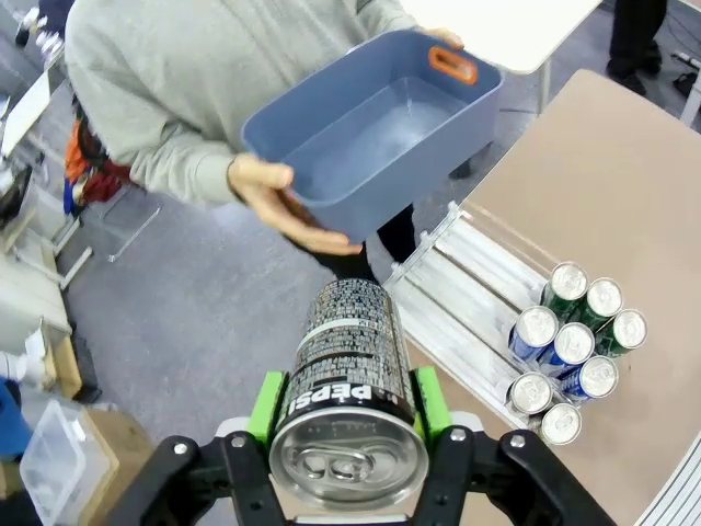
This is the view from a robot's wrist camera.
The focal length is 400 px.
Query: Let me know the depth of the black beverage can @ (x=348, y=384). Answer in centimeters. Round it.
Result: 11 cm
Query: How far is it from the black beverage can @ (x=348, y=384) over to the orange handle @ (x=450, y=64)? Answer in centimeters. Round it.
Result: 50 cm
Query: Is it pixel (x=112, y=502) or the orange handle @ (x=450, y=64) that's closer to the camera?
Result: the orange handle @ (x=450, y=64)
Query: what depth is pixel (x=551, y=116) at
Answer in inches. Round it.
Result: 28 in
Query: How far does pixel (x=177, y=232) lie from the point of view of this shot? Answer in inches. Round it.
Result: 84 in
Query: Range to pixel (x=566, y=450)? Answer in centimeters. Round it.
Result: 48 cm
